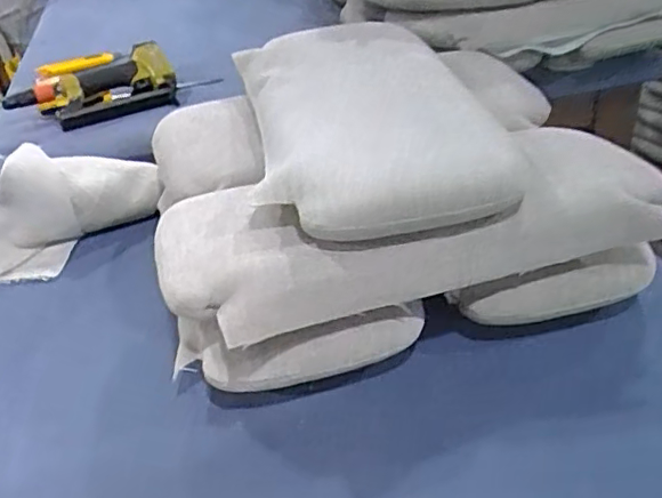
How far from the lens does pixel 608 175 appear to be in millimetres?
558

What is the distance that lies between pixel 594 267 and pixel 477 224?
0.402 ft

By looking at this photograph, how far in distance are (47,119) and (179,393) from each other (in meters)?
0.636

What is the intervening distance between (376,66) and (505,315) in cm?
31.4

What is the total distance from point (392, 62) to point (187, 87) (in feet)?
1.700

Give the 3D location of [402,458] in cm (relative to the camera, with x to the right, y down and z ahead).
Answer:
(5.4, 15.9, 50.6)

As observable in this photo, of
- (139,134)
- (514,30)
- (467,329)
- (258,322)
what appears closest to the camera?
(258,322)

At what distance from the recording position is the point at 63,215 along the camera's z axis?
798mm

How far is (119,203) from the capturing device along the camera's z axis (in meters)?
0.819

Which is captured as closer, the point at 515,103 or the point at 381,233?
the point at 381,233

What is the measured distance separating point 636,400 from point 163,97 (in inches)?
32.08

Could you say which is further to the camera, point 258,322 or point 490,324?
point 490,324

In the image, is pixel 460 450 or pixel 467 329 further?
pixel 467 329

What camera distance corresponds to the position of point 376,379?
581 millimetres

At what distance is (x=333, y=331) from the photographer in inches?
21.18

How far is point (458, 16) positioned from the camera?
34.51 inches

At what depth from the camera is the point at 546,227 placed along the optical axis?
0.544 m

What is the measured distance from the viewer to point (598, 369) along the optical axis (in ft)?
1.838

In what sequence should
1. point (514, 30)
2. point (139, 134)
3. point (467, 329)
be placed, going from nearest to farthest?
1. point (467, 329)
2. point (514, 30)
3. point (139, 134)

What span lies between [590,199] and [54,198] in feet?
1.928

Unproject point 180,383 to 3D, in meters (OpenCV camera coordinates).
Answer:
(-0.135, 0.121, 0.601)

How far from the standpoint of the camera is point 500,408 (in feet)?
1.749

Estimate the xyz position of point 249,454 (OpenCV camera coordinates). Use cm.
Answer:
(-6.5, 16.2, 52.8)
